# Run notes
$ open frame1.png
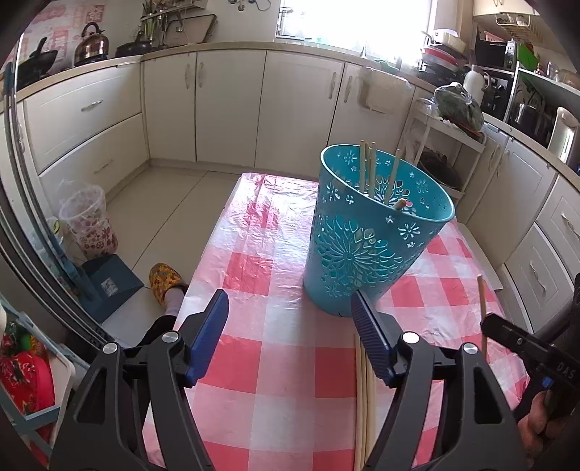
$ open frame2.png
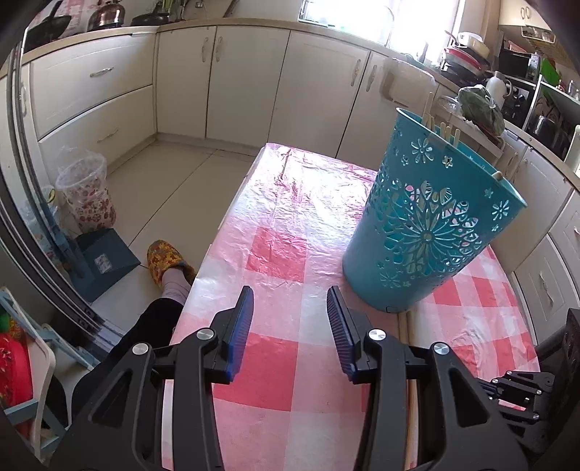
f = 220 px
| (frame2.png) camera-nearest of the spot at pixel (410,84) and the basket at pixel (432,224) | basket at pixel (432,224) |
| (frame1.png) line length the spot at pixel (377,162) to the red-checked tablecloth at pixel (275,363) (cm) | 24 |
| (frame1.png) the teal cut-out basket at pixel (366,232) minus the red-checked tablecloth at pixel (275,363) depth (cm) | -4 |
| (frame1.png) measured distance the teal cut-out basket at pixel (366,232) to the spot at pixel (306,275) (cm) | 12 |
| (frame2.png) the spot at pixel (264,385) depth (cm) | 13 |
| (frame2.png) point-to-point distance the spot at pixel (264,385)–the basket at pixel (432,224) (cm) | 15 |
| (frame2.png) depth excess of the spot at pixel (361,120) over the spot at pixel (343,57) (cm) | 20 |
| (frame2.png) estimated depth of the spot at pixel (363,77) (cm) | 78 |
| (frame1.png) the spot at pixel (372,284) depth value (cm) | 19 |
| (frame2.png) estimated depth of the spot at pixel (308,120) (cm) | 100 |
